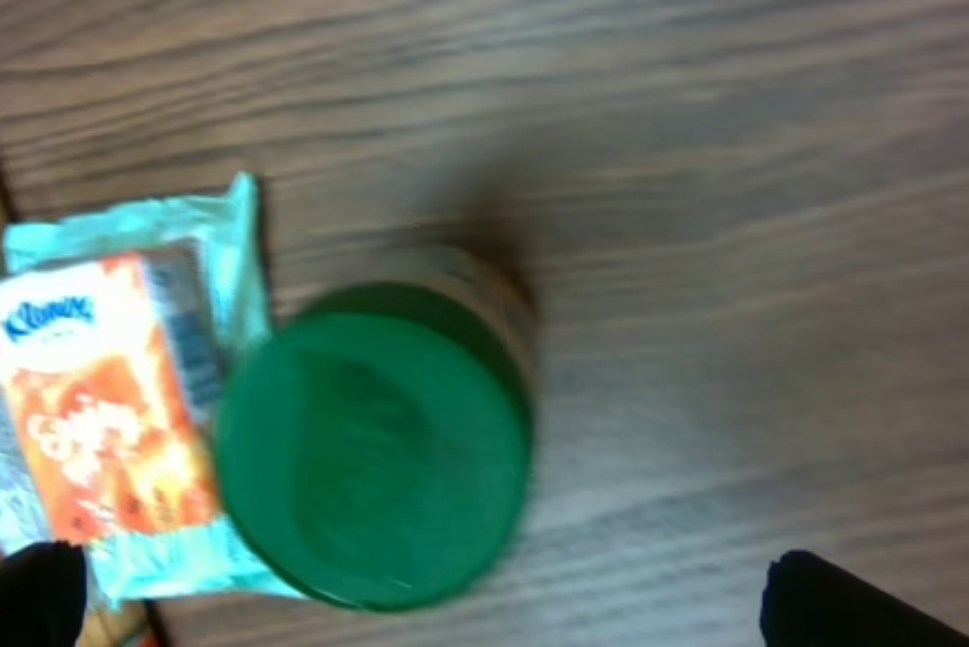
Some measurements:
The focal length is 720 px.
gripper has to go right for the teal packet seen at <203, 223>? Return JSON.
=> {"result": false}
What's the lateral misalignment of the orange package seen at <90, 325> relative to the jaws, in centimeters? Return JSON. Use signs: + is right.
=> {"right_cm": -8.5}
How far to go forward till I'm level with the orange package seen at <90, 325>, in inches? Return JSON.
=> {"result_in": 3.7}
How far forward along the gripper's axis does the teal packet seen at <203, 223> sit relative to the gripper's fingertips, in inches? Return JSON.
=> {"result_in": 5.1}
